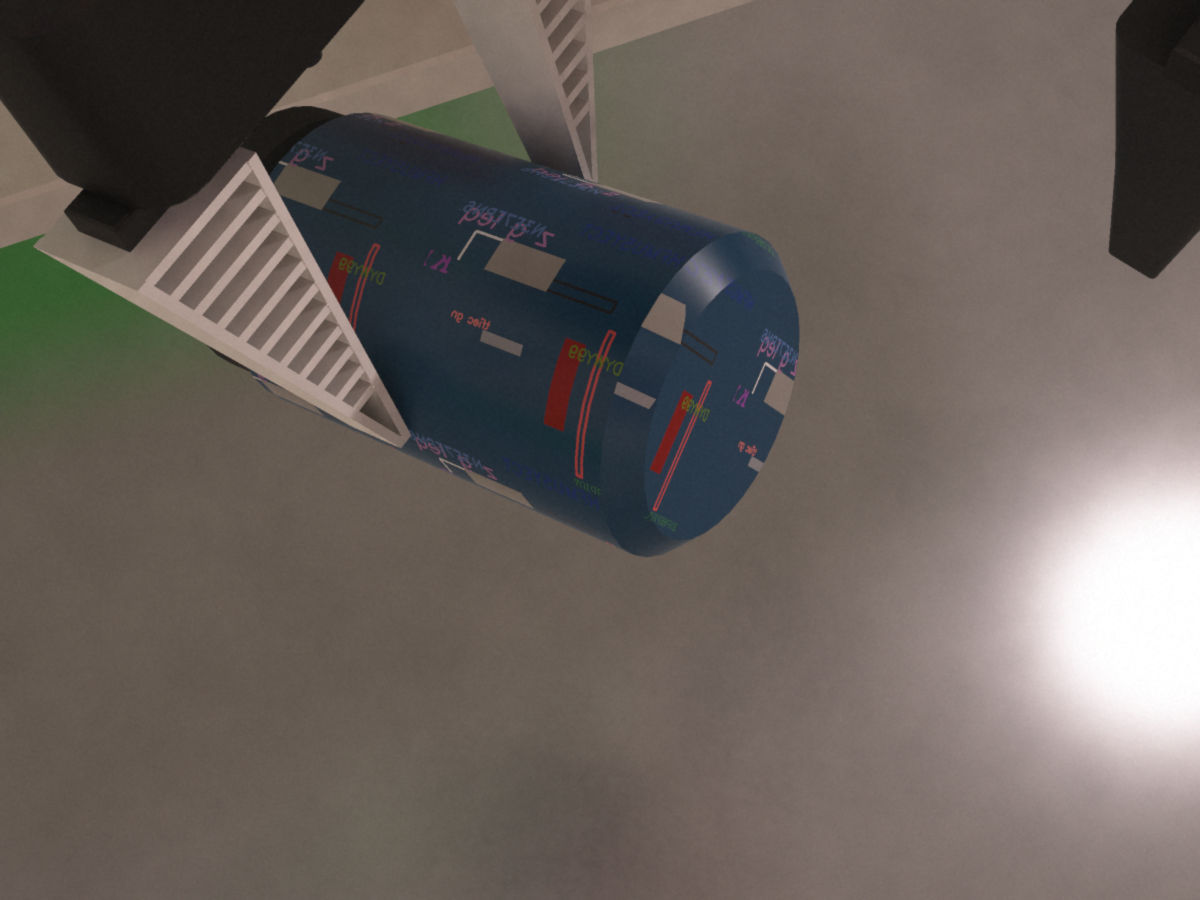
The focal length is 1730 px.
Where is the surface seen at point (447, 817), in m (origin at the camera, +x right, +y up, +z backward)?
(-0.105, -0.254, -1.198)

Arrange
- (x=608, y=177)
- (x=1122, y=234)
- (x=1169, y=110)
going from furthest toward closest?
(x=608, y=177), (x=1122, y=234), (x=1169, y=110)

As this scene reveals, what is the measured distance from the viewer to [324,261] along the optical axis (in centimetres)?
35.9

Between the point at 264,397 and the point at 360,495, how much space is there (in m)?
0.105

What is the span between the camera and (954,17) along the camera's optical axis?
1.380m

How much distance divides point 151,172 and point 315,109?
13.5 centimetres

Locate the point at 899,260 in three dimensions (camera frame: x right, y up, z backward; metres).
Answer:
(0.228, 0.144, -1.320)

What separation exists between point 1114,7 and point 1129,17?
1.256 meters

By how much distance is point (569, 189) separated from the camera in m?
0.354

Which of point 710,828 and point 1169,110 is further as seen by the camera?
point 710,828

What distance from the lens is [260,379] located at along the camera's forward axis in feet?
1.274

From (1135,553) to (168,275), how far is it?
107.9cm

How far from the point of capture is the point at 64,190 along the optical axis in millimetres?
559

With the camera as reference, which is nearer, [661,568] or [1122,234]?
[1122,234]

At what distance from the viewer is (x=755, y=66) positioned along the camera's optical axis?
4.482 feet

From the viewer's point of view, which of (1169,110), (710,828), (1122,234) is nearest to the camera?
(1169,110)

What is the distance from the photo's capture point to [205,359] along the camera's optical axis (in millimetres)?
1292

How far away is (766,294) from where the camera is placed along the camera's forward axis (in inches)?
13.69

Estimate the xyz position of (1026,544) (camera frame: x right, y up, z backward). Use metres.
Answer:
(0.310, -0.069, -1.258)

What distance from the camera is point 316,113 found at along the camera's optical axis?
39.4 cm

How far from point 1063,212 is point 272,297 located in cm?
111.9

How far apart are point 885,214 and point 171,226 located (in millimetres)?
1097
